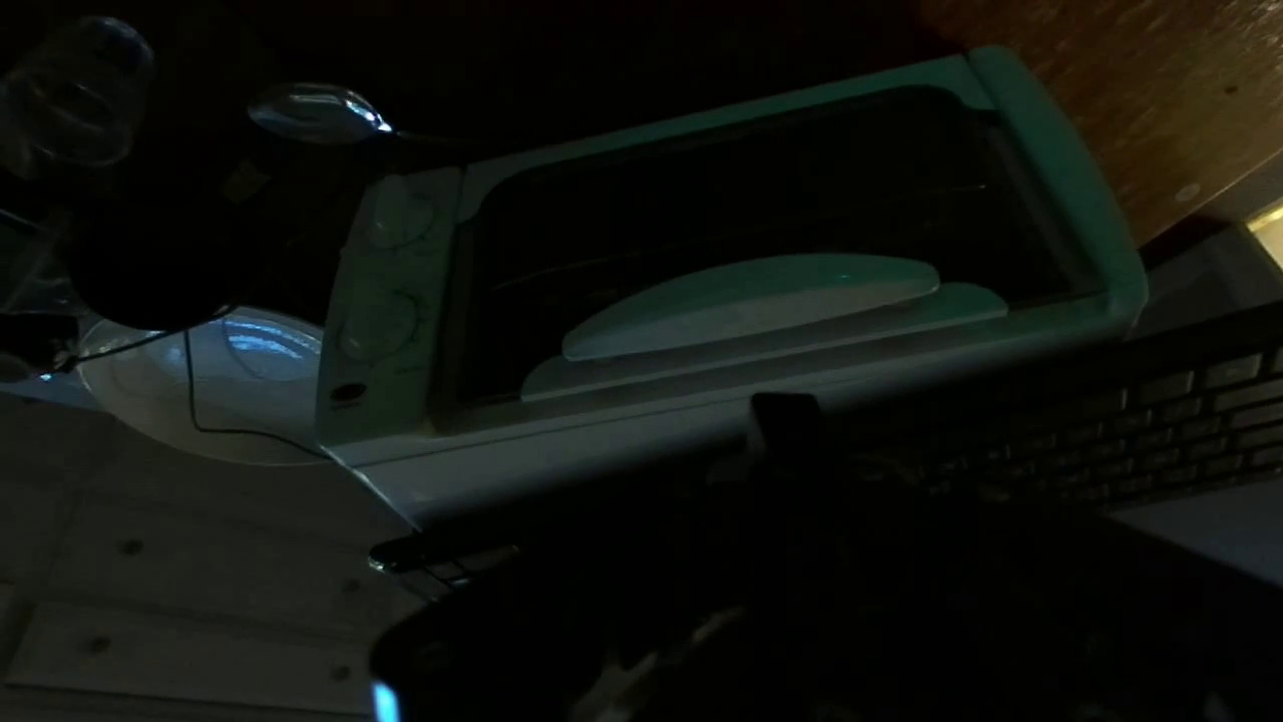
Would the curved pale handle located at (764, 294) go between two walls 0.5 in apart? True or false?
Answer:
false
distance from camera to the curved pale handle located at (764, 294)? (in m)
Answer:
0.27 m
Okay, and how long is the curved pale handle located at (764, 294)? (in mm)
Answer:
140 mm
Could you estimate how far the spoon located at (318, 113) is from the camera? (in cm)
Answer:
40 cm
